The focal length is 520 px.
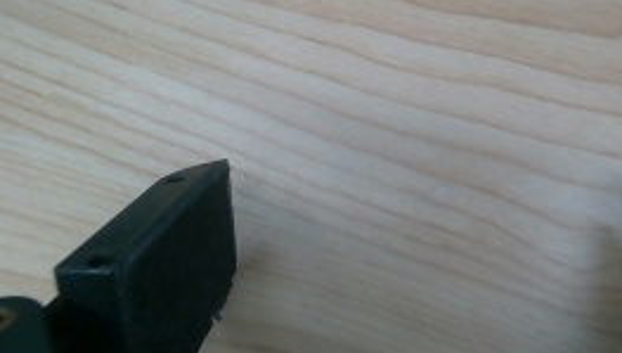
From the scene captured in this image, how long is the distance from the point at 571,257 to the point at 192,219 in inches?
2.88

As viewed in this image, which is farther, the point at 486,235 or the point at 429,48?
the point at 429,48

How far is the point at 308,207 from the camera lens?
0.112 metres

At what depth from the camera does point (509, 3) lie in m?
0.129

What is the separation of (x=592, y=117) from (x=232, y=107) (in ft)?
0.278

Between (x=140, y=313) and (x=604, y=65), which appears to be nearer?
(x=140, y=313)

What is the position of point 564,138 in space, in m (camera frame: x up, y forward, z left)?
(0.009, 0.110, -0.057)

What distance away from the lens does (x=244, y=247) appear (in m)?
0.111

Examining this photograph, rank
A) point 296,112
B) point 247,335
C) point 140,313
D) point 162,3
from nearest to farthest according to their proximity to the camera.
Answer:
point 140,313
point 247,335
point 296,112
point 162,3

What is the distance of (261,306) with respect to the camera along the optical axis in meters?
0.104

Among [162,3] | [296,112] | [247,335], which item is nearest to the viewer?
[247,335]

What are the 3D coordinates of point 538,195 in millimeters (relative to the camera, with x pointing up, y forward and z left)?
(-4, 105, -49)

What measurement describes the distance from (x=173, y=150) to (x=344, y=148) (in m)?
0.039

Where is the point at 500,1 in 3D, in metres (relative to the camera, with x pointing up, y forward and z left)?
(0.047, 0.130, -0.050)

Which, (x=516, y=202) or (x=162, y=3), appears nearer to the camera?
(x=516, y=202)

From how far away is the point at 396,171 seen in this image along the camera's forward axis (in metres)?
0.113

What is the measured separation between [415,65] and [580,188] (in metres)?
0.049

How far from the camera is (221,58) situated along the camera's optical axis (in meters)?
0.134

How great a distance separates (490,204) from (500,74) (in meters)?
0.035

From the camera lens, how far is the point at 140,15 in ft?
0.472

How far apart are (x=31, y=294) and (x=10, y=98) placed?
0.171ft

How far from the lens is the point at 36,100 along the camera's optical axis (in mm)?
136

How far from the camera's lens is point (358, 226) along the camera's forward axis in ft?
0.356
